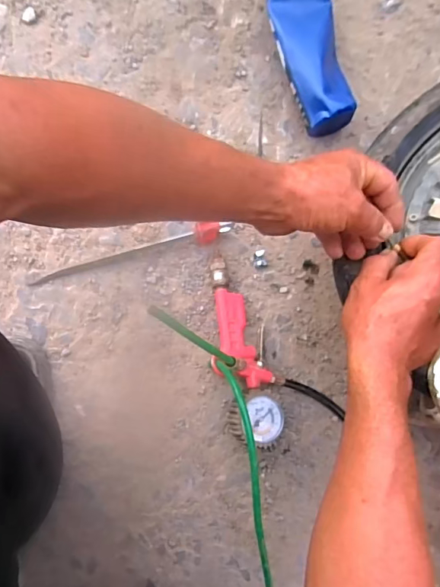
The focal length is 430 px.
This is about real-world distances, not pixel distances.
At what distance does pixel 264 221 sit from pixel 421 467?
1.390ft

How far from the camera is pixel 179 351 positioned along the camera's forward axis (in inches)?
21.80

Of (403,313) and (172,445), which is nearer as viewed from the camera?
(403,313)

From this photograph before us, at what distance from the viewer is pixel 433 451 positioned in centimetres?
57.3

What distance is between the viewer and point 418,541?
0.30m

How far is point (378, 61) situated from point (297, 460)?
1.697ft

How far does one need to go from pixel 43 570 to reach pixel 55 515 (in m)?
0.08

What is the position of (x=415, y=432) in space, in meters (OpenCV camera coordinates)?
(0.254, 0.190, 0.575)

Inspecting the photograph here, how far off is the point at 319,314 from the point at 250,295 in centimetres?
9.3

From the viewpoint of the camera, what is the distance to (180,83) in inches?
23.16

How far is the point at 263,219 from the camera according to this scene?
379 mm

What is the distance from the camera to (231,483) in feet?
1.80

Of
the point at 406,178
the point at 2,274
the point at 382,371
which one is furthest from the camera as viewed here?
the point at 2,274

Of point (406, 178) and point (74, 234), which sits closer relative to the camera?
point (406, 178)

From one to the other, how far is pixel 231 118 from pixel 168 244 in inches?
6.95

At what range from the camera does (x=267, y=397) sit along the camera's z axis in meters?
0.52

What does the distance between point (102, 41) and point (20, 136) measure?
1.474 ft

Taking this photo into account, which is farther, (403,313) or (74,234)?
(74,234)

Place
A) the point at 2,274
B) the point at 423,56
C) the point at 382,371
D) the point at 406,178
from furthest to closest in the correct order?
the point at 423,56, the point at 2,274, the point at 406,178, the point at 382,371

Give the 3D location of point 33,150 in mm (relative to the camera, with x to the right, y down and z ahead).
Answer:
(-95, -69, 218)

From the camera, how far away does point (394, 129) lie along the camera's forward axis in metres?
0.50

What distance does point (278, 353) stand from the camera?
0.57m

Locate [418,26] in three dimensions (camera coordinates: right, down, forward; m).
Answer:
(0.233, -0.313, 0.609)
